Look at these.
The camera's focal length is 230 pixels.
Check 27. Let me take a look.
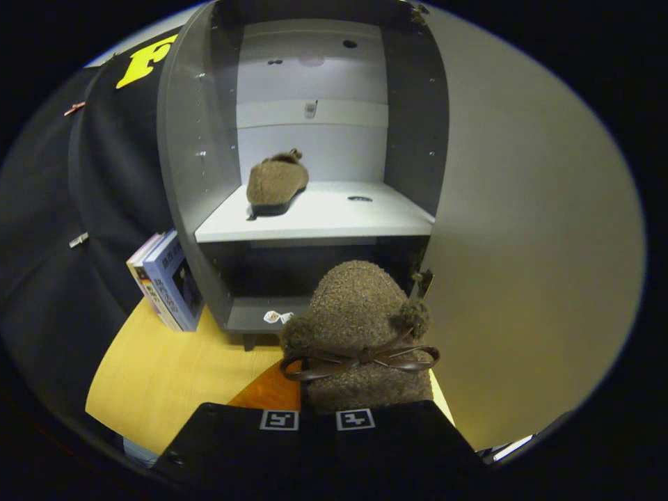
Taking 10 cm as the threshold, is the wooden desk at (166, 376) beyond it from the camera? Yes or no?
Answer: Yes.
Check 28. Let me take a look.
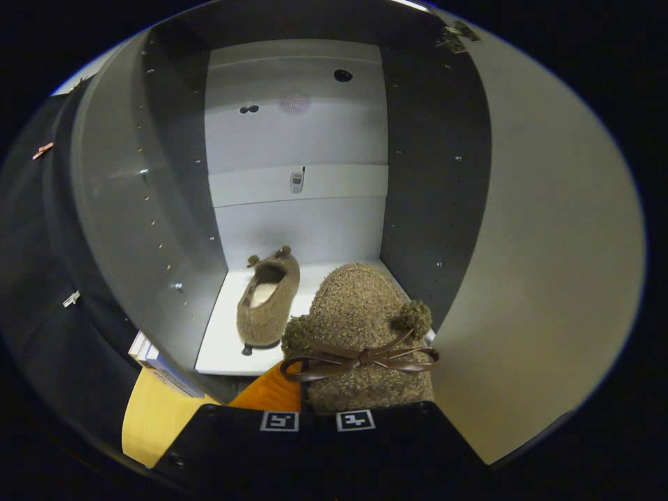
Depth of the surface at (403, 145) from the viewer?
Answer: 33.1 cm.
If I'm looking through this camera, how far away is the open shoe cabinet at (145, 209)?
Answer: 17.0 cm.
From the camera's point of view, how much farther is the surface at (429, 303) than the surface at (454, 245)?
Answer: 5.7 cm.
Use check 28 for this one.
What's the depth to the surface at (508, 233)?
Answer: 15.9 cm.
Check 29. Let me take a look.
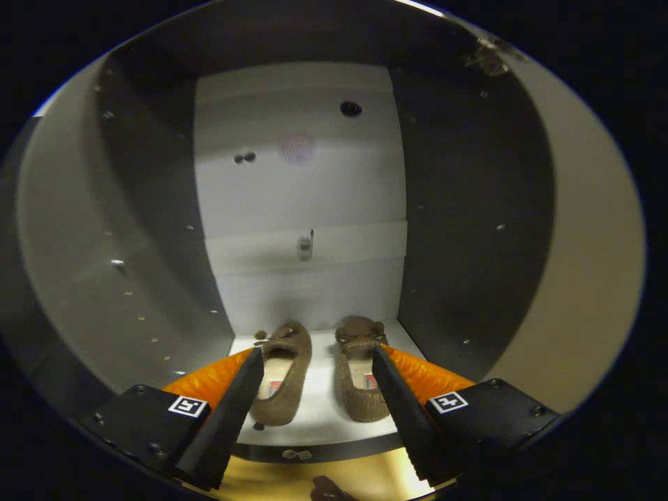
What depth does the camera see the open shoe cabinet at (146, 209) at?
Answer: 17.7 cm.
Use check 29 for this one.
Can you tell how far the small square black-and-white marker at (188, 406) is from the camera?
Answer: 5.6 cm.
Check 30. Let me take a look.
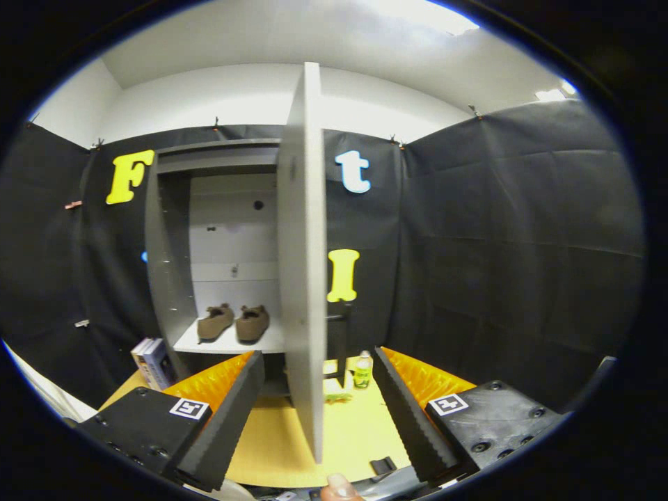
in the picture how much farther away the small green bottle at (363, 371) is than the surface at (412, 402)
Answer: 64.0 cm.
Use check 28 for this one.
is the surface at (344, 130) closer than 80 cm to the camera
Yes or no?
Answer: Yes.
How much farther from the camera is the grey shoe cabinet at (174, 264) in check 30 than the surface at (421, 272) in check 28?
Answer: 22.9 cm.
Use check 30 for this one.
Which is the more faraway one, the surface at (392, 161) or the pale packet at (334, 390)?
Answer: The surface at (392, 161).
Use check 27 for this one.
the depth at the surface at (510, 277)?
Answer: 17.1 cm.
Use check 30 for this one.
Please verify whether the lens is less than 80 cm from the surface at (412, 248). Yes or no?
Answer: No.
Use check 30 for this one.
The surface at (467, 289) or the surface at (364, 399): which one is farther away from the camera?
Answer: The surface at (467, 289).
